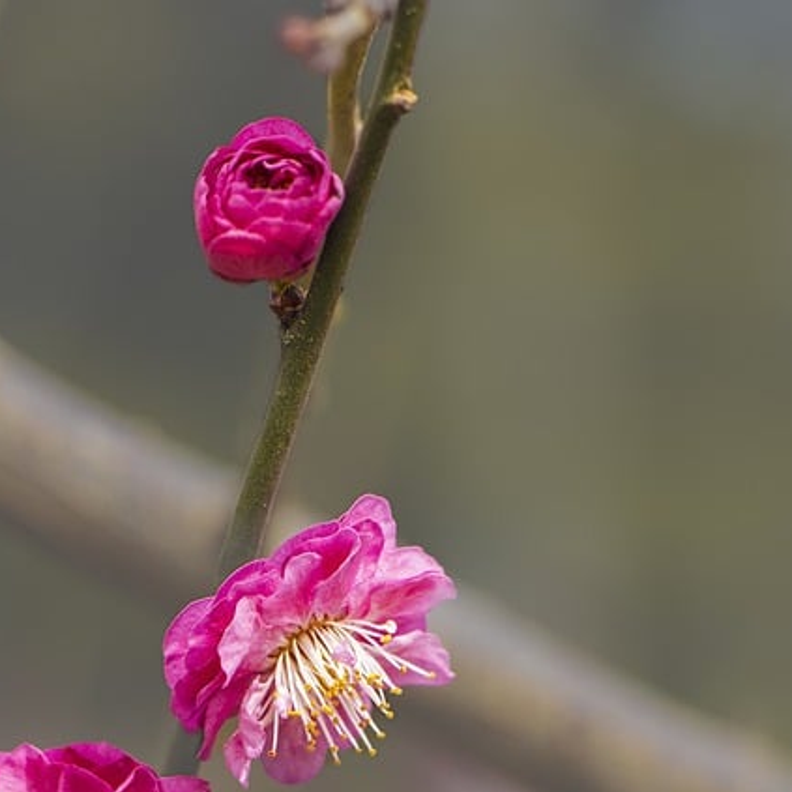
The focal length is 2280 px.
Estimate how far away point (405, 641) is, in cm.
20.9
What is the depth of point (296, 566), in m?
0.199
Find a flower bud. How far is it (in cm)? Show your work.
Position in the image: (264, 203)
Opposite edges: (238, 281), (293, 122)
Span in the image = √((293 - 238)² + (281 - 122)²) = 168 px
True span ≈ 1.4 cm
Depth = focal length × true span / span in the image = 2280 × 1.4 / 168 = 19.0 cm
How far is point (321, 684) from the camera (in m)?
0.206
